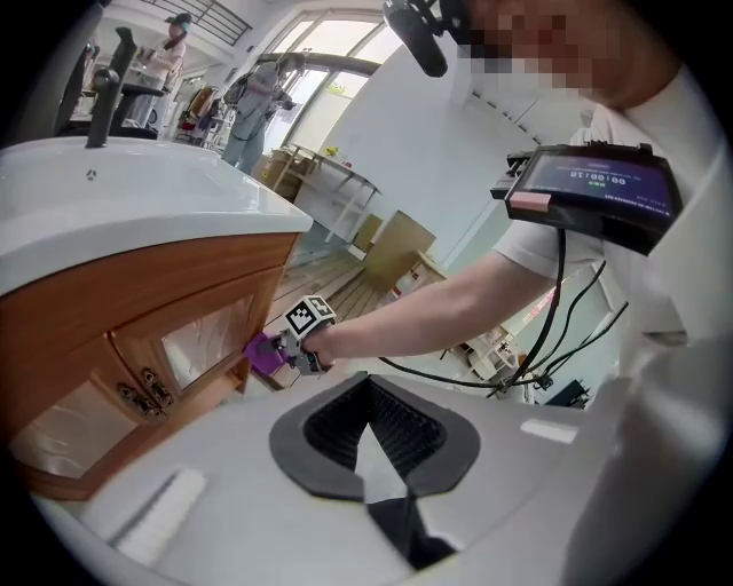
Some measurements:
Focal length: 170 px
Find out if the surface at (409, 364) is farther than 220 cm from the camera
Answer: Nope
Please report the distance between the lens and the surface at (420, 242). Answer in centimetres. Round it. Answer in a sentence.
Answer: Looking through the camera, the surface at (420, 242) is about 224 cm away.
Looking at this photo, would you say the surface at (308, 374) is nearer to the camera than the surface at (423, 349)?
Answer: Nope
How much distance separates the camera from the surface at (244, 317) (centimetres)? Round it. Answer in a sentence.
Answer: The photo places the surface at (244, 317) at a depth of 30 cm.
How far away from the viewer does the surface at (207, 267) sit (centimetres)? Round it. Answer in a sentence.
Answer: The distance from the camera to the surface at (207, 267) is 15 cm.
